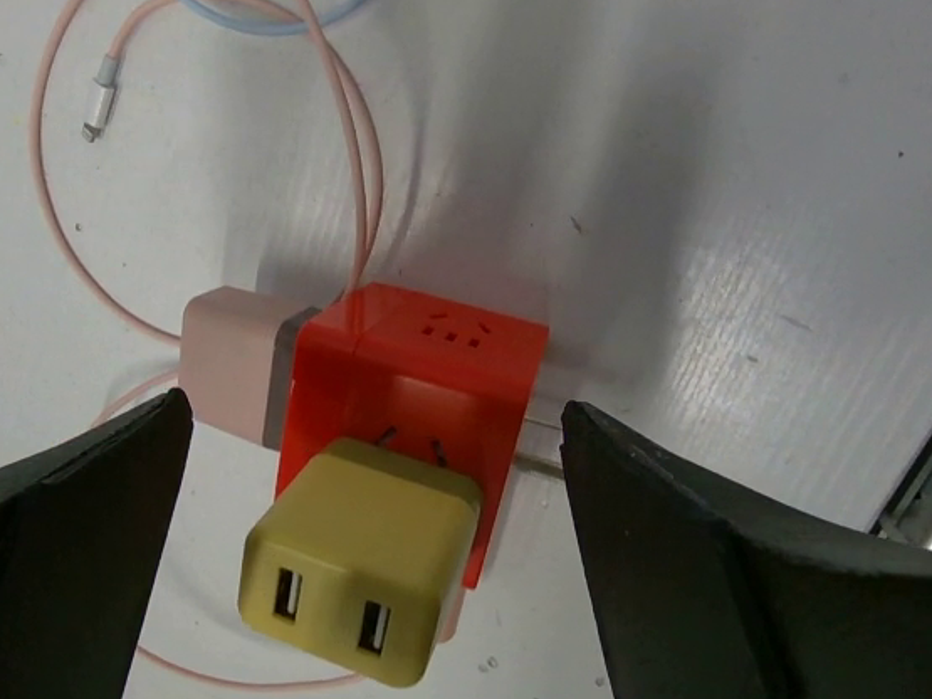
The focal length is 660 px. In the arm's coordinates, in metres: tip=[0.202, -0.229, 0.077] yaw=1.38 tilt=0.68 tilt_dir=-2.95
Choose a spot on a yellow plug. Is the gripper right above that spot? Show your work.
Yellow plug: pixel (356, 557)
Where the gripper would land: (388, 398)
Gap right in the image: about 0.007 m (measured in the arm's xy plane; from this camera angle, the point appears left of the landing spot)
Gap up in the image: about -0.018 m
Image right, in the arm's axes = (cos(yaw), sin(yaw)) = (cos(1.38), sin(1.38)) = (0.190, 0.982)
Image up, in the arm's axes = (-sin(yaw), cos(yaw)) = (-0.982, 0.190)
Move = gap right * image right + gap up * image up = 0.007 * (0.190, 0.982) + (-0.018) * (-0.982, 0.190) = (0.019, 0.003) m
Goal = tip + move = (0.202, -0.229) + (0.019, 0.003) = (0.221, -0.226) m
Length of the move = sqrt(0.019^2 + 0.003^2) = 0.019 m
Lined up (within 0.02 m)? 0.019 < 0.02, so yes
